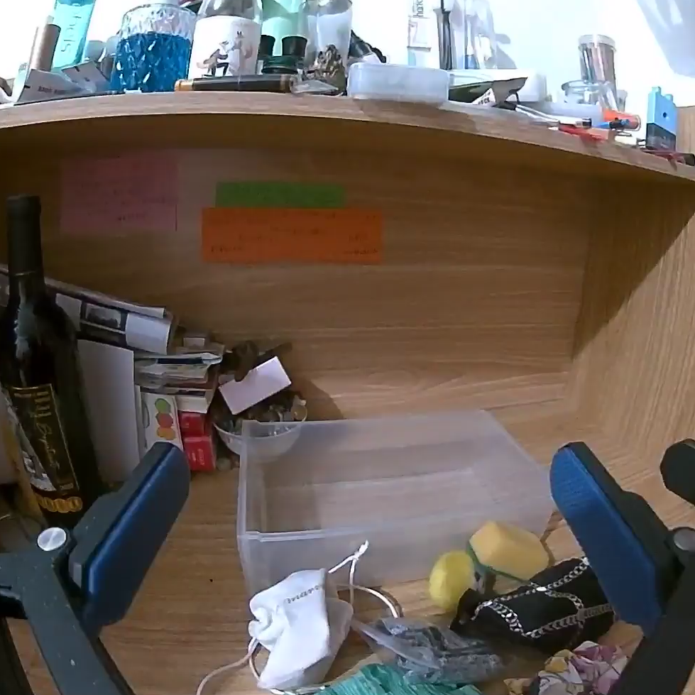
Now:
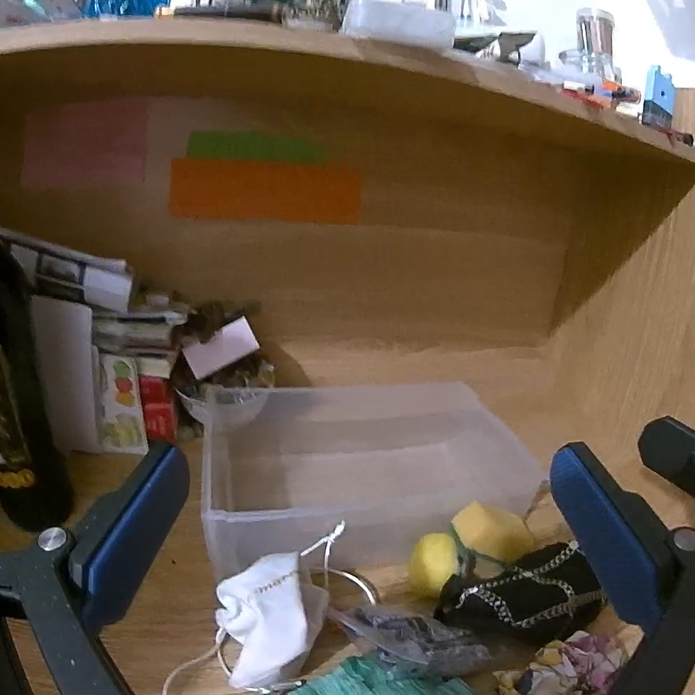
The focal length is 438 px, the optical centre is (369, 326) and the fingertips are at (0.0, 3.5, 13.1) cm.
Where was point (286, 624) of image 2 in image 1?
[310, 630]
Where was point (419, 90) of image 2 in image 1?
[424, 140]
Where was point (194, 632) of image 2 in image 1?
[227, 642]
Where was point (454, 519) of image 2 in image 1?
[472, 538]
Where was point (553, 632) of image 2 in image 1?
[562, 643]
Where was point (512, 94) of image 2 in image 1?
[510, 138]
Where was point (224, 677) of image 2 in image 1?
[254, 681]
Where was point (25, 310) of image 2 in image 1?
[72, 353]
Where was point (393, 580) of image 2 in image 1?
[415, 596]
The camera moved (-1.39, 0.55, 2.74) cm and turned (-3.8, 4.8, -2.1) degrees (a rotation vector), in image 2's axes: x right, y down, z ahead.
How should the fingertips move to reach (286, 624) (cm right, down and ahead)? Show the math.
Match in image 1: (310, 630)
Lens distortion: too large to triangulate
Depth by eye ≈ 18.0 cm
Right of the camera ≈ -4.2 cm
Down from the camera ≈ 15.0 cm
From the fingertips = (right, down, depth) − fingertips = (-4.2, 15.0, 18.0) − (0.0, 3.5, 13.1) = (-4.2, 11.5, 4.9) cm
Between the fingers? no
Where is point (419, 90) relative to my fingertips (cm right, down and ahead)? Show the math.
Match in image 1: (424, 140)
Lens distortion: too large to triangulate
Depth by eye ≈ 28.9 cm
Right of the camera ≈ 3.7 cm
Down from the camera ≈ -17.5 cm
From the fingertips = (right, down, depth) − fingertips = (3.7, -17.5, 28.9) − (0.0, 3.5, 13.1) = (3.7, -21.0, 15.8) cm
Between the fingers? no
